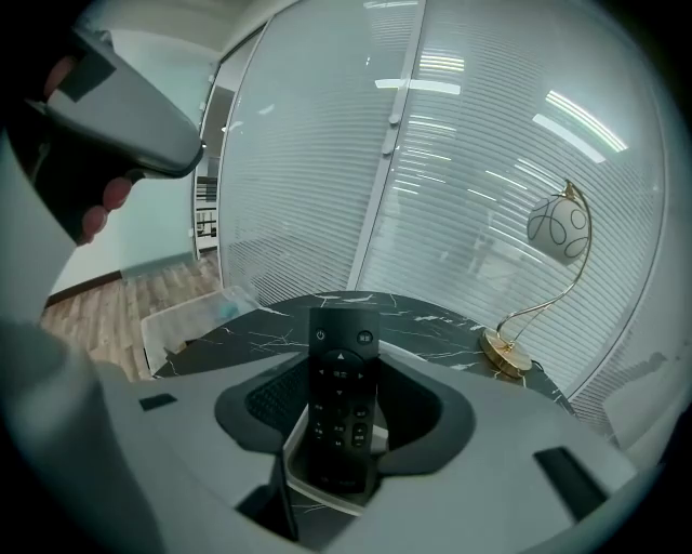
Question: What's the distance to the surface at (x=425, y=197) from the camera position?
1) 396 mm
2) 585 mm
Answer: 1

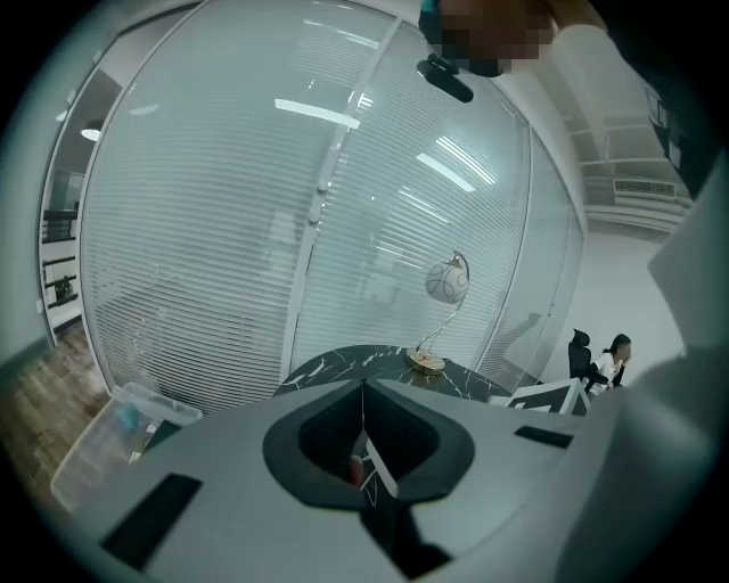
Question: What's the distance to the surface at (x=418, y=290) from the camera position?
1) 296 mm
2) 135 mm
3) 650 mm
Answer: 3

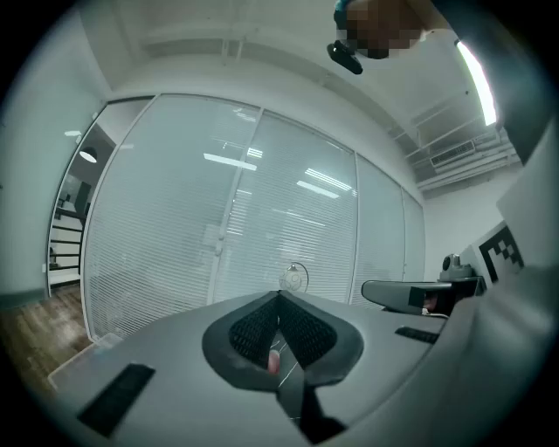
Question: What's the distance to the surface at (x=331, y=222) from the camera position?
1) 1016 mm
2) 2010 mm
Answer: 1

